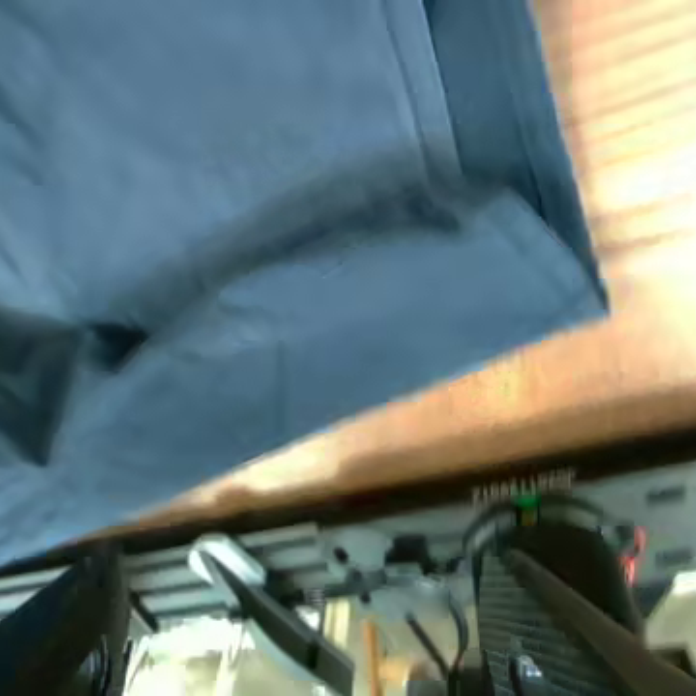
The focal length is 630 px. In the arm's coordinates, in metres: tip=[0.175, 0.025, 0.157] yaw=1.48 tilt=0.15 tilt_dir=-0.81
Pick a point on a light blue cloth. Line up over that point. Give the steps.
Light blue cloth: at (124, 231)
Spot straight below the gripper: (366, 209)
Gap right in the picture ≈ -0.098 m
Gap up in the picture ≈ -0.013 m
Picture right, in the arm's axes = (cos(yaw), sin(yaw)) = (cos(1.48), sin(1.48)) = (0.091, 0.996)
Picture up, in the arm's axes = (-sin(yaw), cos(yaw)) = (-0.996, 0.091)
Move = gap right × picture right + gap up × picture up = -0.098 × (0.091, 0.996) + (-0.013) × (-0.996, 0.091) = (0.004, -0.099) m
Target = tip + move = (0.175, 0.025) + (0.004, -0.099) = (0.179, -0.074) m
Length of the move = √(0.004² + (-0.099)²) = 0.099 m
Lined up already (within 0.02 m)? 0.099 ≥ 0.02, so no
